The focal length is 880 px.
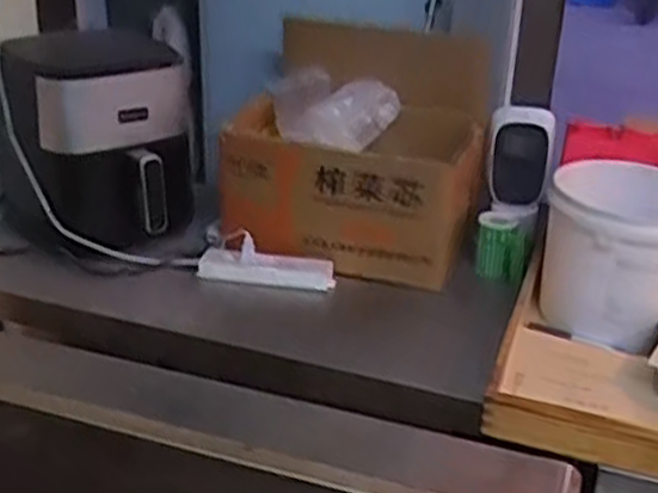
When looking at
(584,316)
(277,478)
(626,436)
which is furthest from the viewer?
(584,316)

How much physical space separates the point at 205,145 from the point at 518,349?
90.2 cm

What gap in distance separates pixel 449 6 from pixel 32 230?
0.751 metres

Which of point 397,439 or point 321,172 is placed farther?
point 321,172

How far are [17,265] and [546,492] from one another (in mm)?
923

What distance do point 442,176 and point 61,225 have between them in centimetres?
57.4

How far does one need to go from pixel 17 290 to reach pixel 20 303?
0.067ft

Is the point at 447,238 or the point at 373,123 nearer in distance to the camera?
the point at 447,238

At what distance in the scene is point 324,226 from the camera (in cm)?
131.5

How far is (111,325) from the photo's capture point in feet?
4.111

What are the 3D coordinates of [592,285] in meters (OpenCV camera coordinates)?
(0.329, 0.049, 1.099)

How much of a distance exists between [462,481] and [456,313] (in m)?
0.566

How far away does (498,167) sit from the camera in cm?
137.8

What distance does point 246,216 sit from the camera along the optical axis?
53.68 inches

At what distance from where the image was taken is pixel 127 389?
864 millimetres

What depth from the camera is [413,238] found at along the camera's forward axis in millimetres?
1257

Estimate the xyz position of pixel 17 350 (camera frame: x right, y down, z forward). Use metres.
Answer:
(-0.320, 0.107, 0.907)

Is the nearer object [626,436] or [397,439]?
[397,439]

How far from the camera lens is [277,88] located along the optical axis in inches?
61.49

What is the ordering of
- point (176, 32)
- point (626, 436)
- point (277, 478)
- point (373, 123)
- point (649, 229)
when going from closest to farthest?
point (277, 478) → point (626, 436) → point (649, 229) → point (373, 123) → point (176, 32)

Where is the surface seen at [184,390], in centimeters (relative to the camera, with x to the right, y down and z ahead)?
(-13.9, 13.9, 85.0)

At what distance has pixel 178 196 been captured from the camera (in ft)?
4.460

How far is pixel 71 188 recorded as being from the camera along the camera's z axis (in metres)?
1.304
